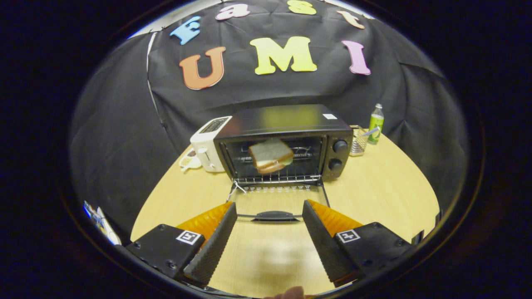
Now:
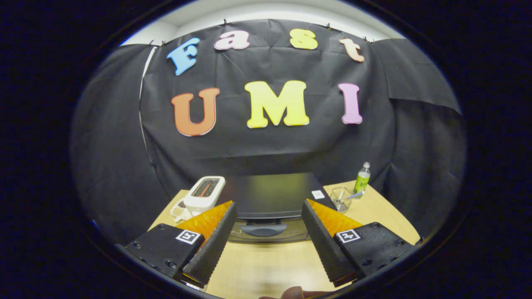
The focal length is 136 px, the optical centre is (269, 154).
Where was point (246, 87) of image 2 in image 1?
[251, 42]
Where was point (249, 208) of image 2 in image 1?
[254, 125]
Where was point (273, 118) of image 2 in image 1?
[280, 65]
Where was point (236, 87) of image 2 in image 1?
[241, 44]
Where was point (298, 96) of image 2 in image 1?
[303, 47]
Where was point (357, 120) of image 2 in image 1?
[365, 72]
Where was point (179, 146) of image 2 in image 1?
[189, 100]
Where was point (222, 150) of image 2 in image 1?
[231, 98]
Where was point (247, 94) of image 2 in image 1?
[253, 48]
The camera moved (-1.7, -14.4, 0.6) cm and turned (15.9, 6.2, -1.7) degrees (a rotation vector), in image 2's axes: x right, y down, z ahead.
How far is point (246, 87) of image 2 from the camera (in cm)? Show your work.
Match in image 1: (251, 42)
Lens distortion: too large to triangulate
Depth ≈ 67.3 cm
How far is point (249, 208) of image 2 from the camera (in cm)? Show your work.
Match in image 1: (254, 125)
Lens distortion: too large to triangulate
Depth ≈ 30.9 cm
